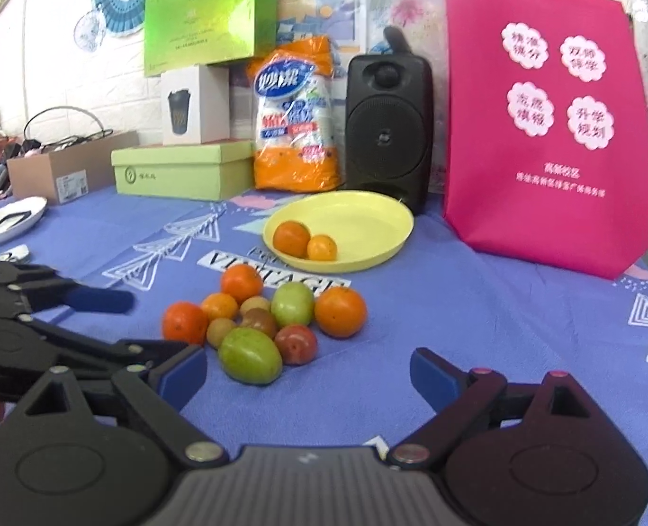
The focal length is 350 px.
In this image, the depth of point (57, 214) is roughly 22 inches.
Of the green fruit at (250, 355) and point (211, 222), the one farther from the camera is point (211, 222).
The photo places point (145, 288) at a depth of 14 inches.
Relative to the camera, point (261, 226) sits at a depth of 19 inches.
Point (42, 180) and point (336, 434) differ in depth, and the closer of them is point (336, 434).
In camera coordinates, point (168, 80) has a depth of 22 inches.
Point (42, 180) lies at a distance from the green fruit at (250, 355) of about 28 inches.
